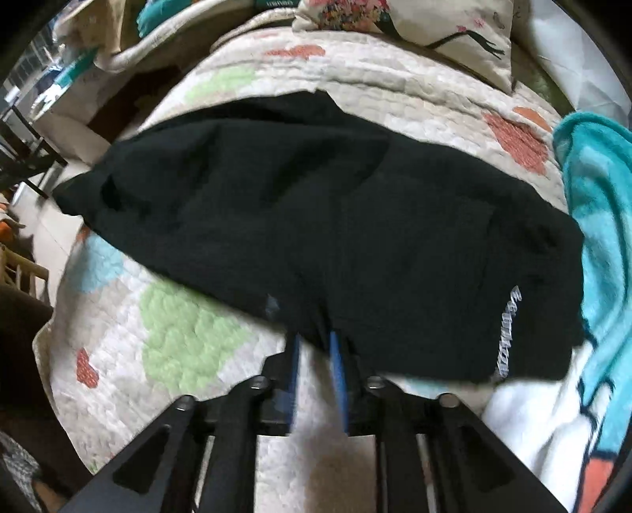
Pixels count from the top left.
Prompt: please estimate depth for the black pants at pixel (316, 220)
Report lengths in inches.
Response: 5.7in

Prompt: Work out how far the spot at pixel (352, 426) is from the patterned quilt at pixel (189, 331). Report lengths in inches.
Response: 5.1in

Prompt: quick q: the spot at pixel (352, 426) farther from cam than the patterned quilt at pixel (189, 331)? (Y/N)
Response: N

Prompt: For my depth test, please say which of the spot at pixel (366, 347) and the spot at pixel (330, 73) is the farther object.
Response: the spot at pixel (330, 73)

Prompt: how far away is the spot at pixel (148, 318) from the camera in this shot
Report lengths in inches.
Response: 6.0in

Prompt: I want to know how far the spot at pixel (257, 384) is from the camera. Report lengths in inches.
Response: 3.0in

Prompt: From this vantage point, how far off is the spot at pixel (169, 349) in inches?
Response: 5.7in

Prompt: Give an estimate of the distance between the spot at pixel (366, 347) and the black pants at pixel (316, 220). Report lengths in inches.
Response: 3.1in

